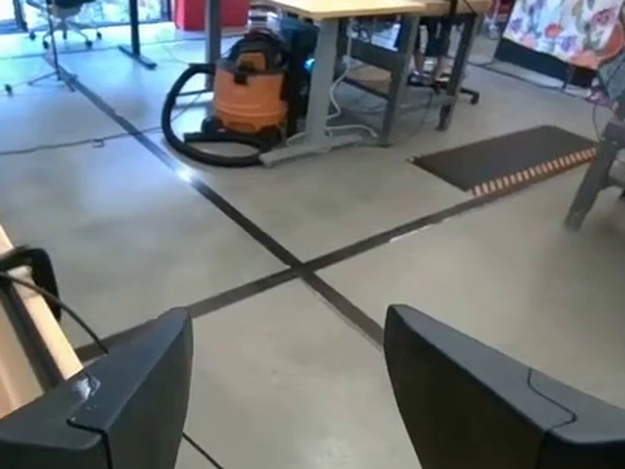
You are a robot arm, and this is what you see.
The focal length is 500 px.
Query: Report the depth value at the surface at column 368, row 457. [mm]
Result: 1407 millimetres
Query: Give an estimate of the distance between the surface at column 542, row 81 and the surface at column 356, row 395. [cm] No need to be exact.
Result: 446 centimetres
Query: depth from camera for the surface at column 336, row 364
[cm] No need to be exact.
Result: 169 centimetres
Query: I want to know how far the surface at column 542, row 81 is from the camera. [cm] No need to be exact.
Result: 505 centimetres
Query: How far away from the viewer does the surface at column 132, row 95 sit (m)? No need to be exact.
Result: 3.62 metres
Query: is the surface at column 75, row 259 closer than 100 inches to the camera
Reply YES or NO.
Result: YES
